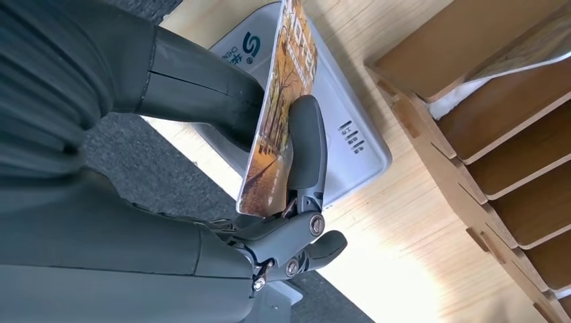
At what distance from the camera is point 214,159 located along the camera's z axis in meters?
0.206

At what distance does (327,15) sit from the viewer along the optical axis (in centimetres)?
17.8

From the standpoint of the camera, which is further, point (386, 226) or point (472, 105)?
point (386, 226)

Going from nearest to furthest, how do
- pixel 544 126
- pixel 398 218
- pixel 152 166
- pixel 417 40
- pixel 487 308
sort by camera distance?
pixel 544 126 < pixel 417 40 < pixel 398 218 < pixel 487 308 < pixel 152 166

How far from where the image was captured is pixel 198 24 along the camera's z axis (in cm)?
17.7

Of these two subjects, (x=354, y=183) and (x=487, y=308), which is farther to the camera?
(x=487, y=308)

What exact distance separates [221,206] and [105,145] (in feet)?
1.447

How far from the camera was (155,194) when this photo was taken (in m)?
1.055

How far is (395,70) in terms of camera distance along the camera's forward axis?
0.165m

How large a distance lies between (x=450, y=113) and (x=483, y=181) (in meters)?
0.040

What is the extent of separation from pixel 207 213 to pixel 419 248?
949 mm

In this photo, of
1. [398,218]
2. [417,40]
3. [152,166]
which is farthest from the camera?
[152,166]

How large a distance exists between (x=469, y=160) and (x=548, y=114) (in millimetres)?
50

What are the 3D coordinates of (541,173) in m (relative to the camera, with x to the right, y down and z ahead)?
(0.111, 0.003, 0.124)

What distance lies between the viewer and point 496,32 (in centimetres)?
12.8

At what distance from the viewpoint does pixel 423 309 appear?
0.320 meters

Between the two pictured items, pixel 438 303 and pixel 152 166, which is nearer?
pixel 438 303

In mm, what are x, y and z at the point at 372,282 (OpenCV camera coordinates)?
(88, 118, 291)

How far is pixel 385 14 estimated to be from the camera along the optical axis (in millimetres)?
180

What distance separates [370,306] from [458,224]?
0.413 feet

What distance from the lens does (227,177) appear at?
21.3 centimetres

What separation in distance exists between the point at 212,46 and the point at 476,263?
317 mm

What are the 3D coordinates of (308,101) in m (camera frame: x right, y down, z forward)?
(0.011, -0.029, 0.133)
